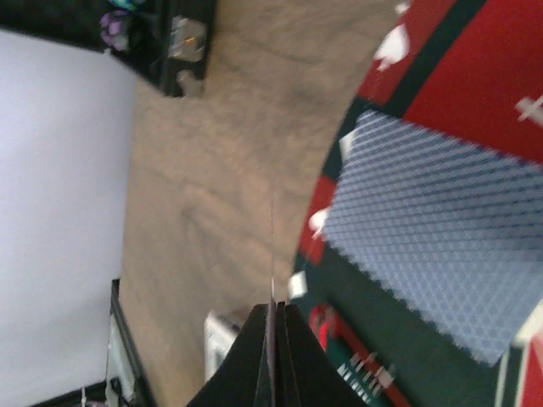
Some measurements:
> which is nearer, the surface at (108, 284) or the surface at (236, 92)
Should be the surface at (236, 92).
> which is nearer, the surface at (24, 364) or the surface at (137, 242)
Should be the surface at (137, 242).
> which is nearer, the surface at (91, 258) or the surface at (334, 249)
Should be the surface at (334, 249).
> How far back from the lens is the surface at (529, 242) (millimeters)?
Somewhere near 97 millimeters.
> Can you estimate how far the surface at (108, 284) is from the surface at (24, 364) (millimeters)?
Roughly 204 millimeters.
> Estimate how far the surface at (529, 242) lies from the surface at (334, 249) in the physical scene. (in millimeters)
Roughly 80 millimeters in a straight line.
